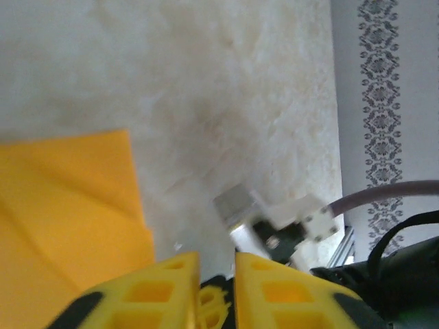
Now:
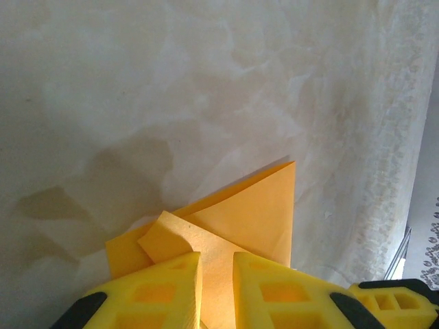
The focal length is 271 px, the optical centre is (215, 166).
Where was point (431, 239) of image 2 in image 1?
[370, 234]
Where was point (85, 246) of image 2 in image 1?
out of view
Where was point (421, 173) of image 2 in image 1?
[349, 176]
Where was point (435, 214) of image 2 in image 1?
[368, 210]
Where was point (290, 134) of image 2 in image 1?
[149, 136]
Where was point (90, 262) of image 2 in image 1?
out of view
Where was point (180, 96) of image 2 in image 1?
[34, 111]
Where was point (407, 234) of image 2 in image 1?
[349, 233]
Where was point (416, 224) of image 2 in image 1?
[356, 223]
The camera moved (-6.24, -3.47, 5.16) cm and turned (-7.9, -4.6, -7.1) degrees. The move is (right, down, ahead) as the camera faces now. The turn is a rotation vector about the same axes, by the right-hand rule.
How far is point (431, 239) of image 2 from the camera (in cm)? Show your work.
Same point in image 1: (370, 234)
Lens distortion: small
Without the rotation = (370, 234) rotated by (7.9, 4.6, 7.1) degrees = (387, 218)
Parallax in x = 387 - 431 = -44 px
Pixels from centre = 387 - 215 = 172 px
Depth = (focal length × move right - pixels from centre × move ahead) / parallax = (271 × (-6.24) - 172 × 5.16) / (-44) = (-1691.04 - 887.52) / (-44) = -2578.56 / (-44) = 58.6 cm
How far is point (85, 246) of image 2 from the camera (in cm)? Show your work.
Same point in image 1: out of view, so can't triangulate
Depth ≈ 6.6 cm
